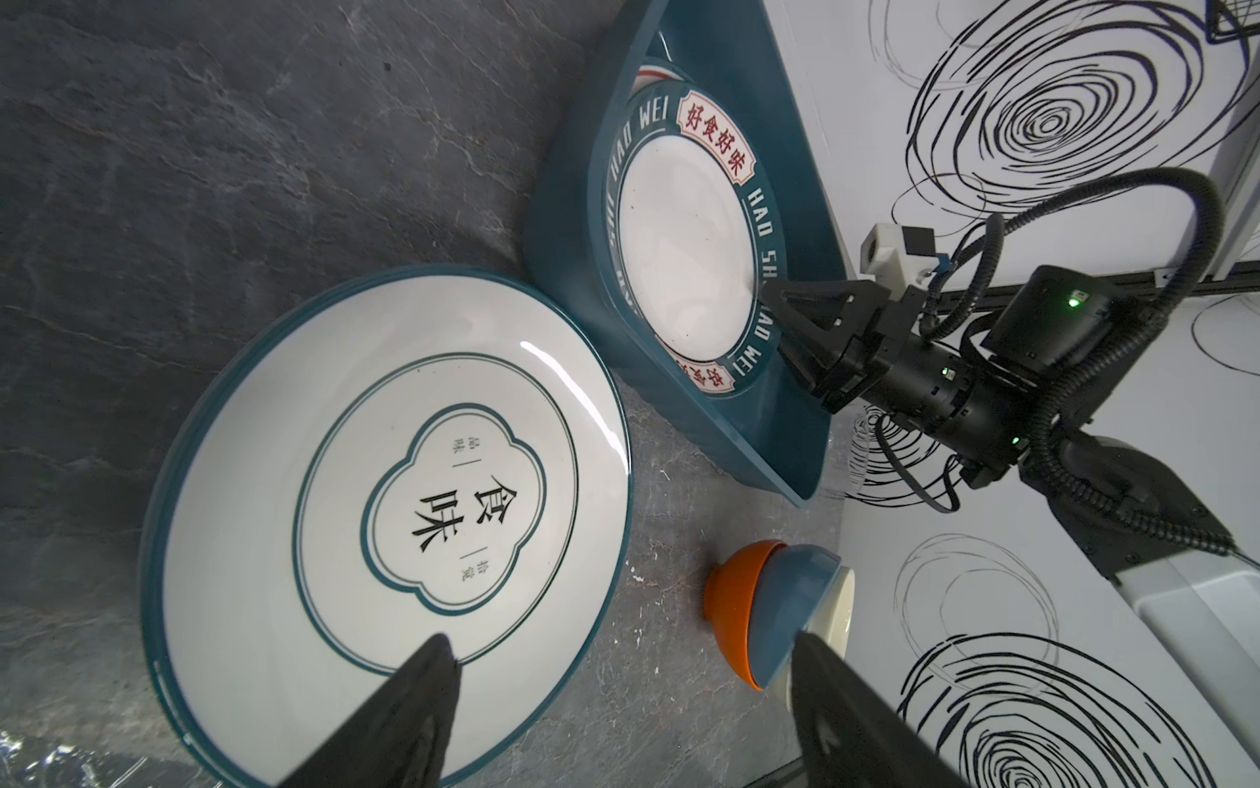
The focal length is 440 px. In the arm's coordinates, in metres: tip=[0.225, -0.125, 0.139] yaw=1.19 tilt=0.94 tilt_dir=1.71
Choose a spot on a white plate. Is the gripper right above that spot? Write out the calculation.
White plate: at (391, 494)
Where the gripper would land: (387, 530)
Gap right in the image ≈ 0.002 m
Gap up in the image ≈ 0.014 m
Image right, in the arm's axes = (cos(yaw), sin(yaw)) = (cos(1.19), sin(1.19)) = (0.372, 0.928)
Image up, in the arm's axes = (-sin(yaw), cos(yaw)) = (-0.928, 0.372)
Move = gap right × image right + gap up × image up = 0.002 × (0.372, 0.928) + 0.014 × (-0.928, 0.372) = (-0.012, 0.007) m
Target = tip + move = (0.225, -0.125) + (-0.012, 0.007) = (0.213, -0.118) m
Length of the move = √((-0.012)² + 0.007²) = 0.014 m
Lined up (within 0.02 m)? 0.014 < 0.02, so yes
